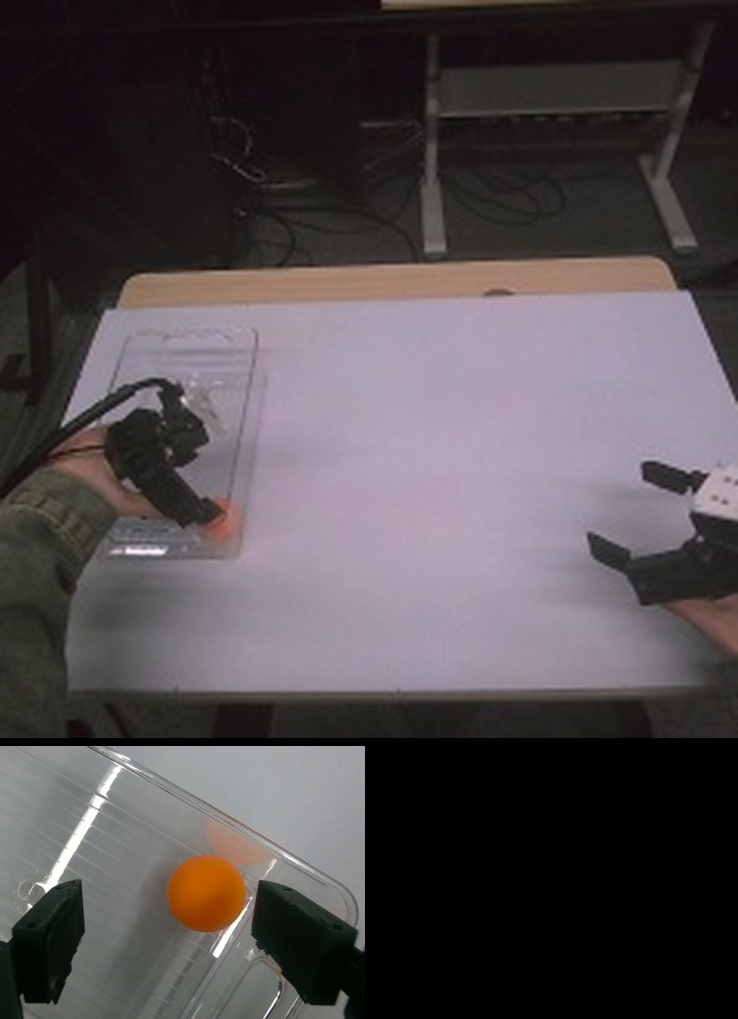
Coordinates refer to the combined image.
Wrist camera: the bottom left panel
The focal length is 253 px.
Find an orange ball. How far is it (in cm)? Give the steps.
Position in the image: (205, 893)
Edge pixels: (167, 893), (246, 893)
Size in pixels = 246 − 167 = 79 px
True size ≈ 4.0 cm
Distance = focal length × true size ÷ size in pixels = 253 × 4.0 ÷ 79 = 12.8 cm
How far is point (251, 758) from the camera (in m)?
0.158
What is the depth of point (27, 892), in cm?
17.0
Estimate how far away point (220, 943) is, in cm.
16.3
